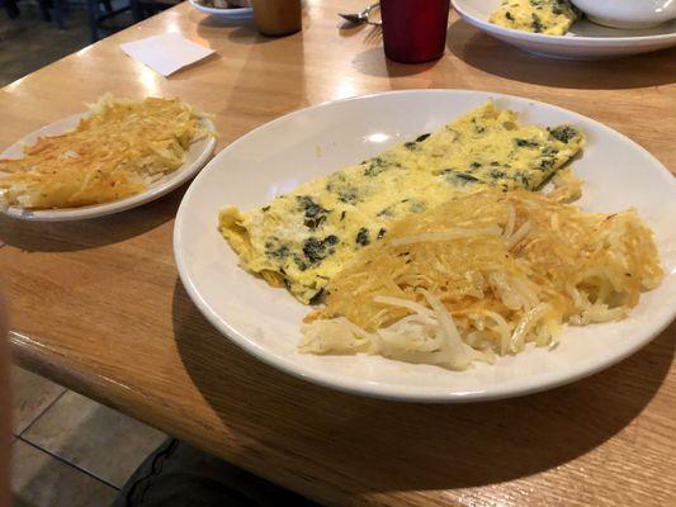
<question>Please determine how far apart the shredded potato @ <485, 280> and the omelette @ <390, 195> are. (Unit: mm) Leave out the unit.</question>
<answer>118</answer>
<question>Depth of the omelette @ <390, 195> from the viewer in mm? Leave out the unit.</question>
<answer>570</answer>
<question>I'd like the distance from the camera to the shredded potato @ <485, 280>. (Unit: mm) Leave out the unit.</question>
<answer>473</answer>
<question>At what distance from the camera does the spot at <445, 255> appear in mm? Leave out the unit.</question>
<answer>488</answer>
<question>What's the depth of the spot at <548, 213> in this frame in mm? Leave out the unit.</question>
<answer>501</answer>
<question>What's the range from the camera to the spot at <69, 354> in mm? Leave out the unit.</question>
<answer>514</answer>
